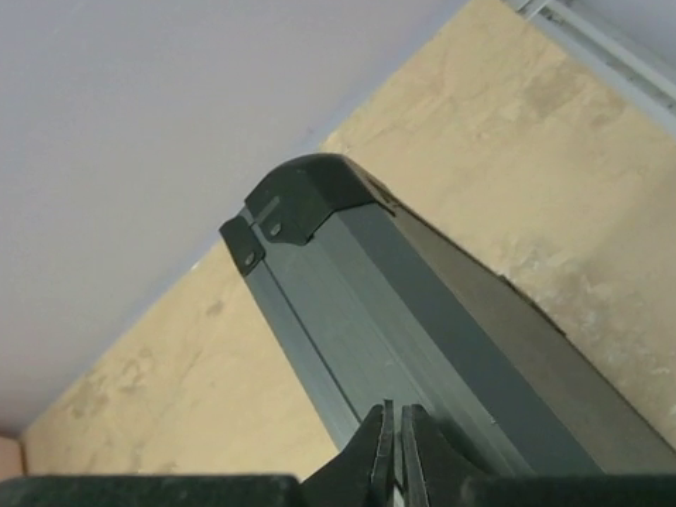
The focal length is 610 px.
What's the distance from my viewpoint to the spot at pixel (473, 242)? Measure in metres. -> 0.476
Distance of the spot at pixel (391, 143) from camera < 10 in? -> No
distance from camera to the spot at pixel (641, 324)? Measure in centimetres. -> 37.6
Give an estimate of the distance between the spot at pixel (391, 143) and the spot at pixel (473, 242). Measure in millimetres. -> 142
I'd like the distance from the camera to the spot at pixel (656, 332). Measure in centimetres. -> 36.8
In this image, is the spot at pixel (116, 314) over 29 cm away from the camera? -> Yes
